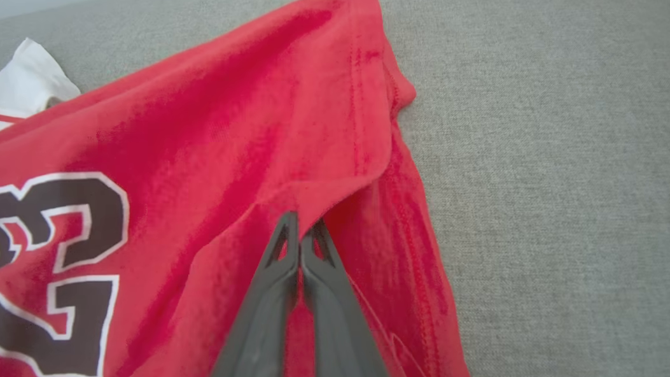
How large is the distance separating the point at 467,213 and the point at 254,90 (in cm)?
13.5

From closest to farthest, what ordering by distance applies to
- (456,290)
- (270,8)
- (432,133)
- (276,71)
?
1. (456,290)
2. (432,133)
3. (276,71)
4. (270,8)

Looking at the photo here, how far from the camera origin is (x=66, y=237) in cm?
13.7

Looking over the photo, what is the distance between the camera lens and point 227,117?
17.8 cm

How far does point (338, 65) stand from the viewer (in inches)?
7.30

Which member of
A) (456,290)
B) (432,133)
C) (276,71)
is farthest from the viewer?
(276,71)

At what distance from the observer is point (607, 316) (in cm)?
12.5

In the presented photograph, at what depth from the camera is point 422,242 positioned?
140mm

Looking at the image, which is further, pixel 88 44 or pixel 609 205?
pixel 88 44

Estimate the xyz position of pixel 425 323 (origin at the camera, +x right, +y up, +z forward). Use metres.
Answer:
(0.036, -0.054, 0.124)

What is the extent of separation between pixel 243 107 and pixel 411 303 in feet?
0.449

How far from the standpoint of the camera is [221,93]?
0.179 meters

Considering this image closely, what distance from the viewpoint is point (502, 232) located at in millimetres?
143

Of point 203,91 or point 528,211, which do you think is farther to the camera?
point 203,91

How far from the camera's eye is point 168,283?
13.8 cm

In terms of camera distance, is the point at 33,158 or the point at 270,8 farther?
the point at 270,8

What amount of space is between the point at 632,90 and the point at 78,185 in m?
0.292

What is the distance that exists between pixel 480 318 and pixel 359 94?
123 mm

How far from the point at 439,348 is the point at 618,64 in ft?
0.632

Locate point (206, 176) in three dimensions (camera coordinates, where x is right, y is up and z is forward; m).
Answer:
(-0.069, 0.006, 0.163)

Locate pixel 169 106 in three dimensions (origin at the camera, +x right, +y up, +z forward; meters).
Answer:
(-0.088, 0.043, 0.163)

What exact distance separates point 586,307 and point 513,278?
2.9 centimetres

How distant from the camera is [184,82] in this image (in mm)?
167
